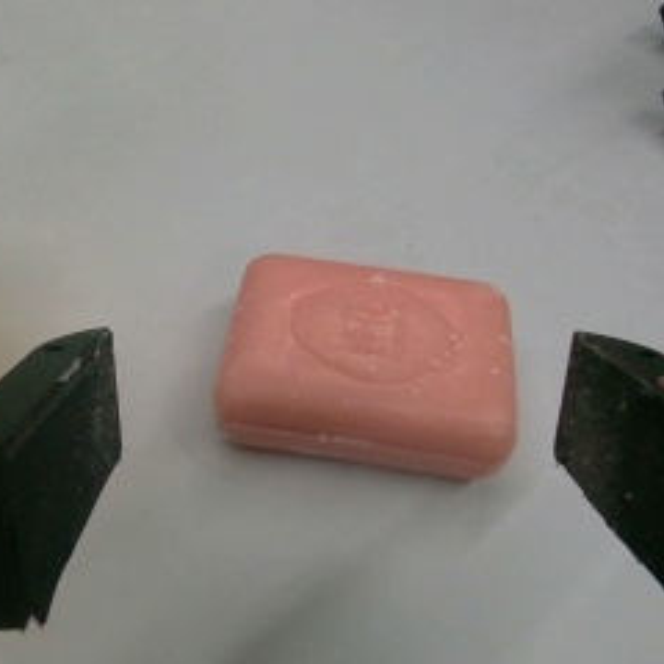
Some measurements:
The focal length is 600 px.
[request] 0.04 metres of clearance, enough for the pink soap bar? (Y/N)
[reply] N
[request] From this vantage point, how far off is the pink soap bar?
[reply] 0.150 metres
